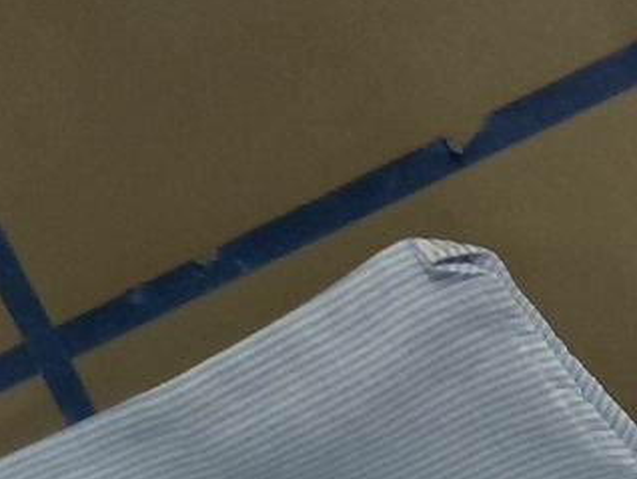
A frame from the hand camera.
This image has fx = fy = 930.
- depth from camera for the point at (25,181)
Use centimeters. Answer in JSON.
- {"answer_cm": 26.2}
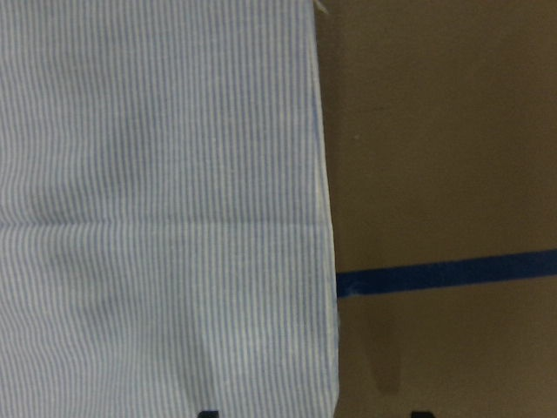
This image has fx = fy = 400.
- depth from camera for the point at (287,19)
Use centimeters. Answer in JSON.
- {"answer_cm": 14.1}
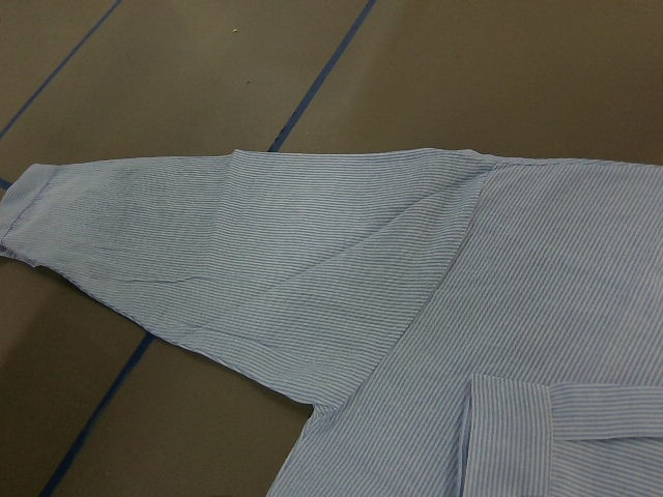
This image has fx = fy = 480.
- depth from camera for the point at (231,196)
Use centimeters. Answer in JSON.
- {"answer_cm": 43.2}
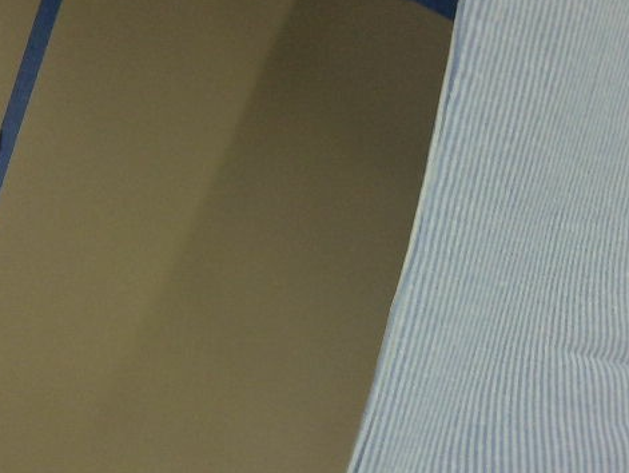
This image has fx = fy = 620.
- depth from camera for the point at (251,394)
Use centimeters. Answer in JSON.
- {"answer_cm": 35.0}
